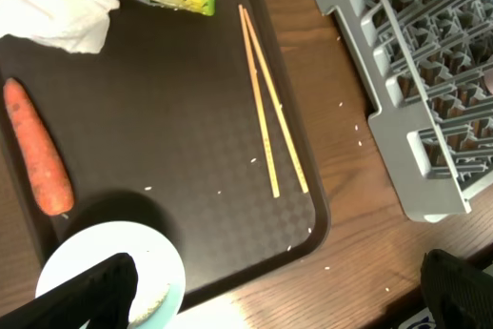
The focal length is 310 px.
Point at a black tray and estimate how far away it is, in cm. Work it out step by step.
Pixel: (145, 105)
Opposite edges: (113, 13), (202, 300)
Apparent size = √((202 - 113)² + (300 - 13)²) = 300 px
True size ≈ 33.0 cm
Depth = focal length · true size / apparent size = 310 · 33.0 / 300 = 34.1 cm
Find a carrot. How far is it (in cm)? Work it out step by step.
Pixel: (51, 186)
Opposite edges: (16, 81), (60, 213)
Apparent size = √((60 - 16)² + (213 - 81)²) = 139 px
True size ≈ 13.3 cm
Depth = focal length · true size / apparent size = 310 · 13.3 / 139 = 29.7 cm
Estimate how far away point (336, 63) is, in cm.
42.8
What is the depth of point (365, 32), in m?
0.376
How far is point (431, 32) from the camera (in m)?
0.461
